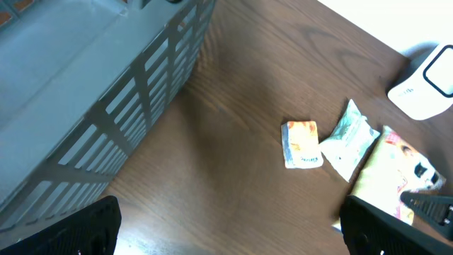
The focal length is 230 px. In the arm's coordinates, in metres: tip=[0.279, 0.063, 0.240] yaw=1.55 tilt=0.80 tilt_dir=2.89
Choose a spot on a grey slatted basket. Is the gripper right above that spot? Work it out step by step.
Grey slatted basket: pixel (120, 110)
Going straight down, the gripper lands at: (185, 204)
Offset right in the picture ≈ -0.062 m
Offset up in the picture ≈ 0.063 m
Picture right, in the arm's axes = (cos(yaw), sin(yaw)) = (cos(1.55), sin(1.55)) = (0.021, 1.000)
Picture up, in the arm's axes = (-sin(yaw), cos(yaw)) = (-1.000, 0.021)
Move = offset right × picture right + offset up × picture up = -0.062 × (0.021, 1.000) + 0.063 × (-1.000, 0.021) = (-0.064, -0.061) m
Goal = tip + move = (0.279, 0.063) + (-0.064, -0.061) = (0.215, 0.002) m
Distance to move = √((-0.064)² + (-0.061)²) = 0.088 m
Lined up (within 0.02 m)? 0.088 ≥ 0.02, so no
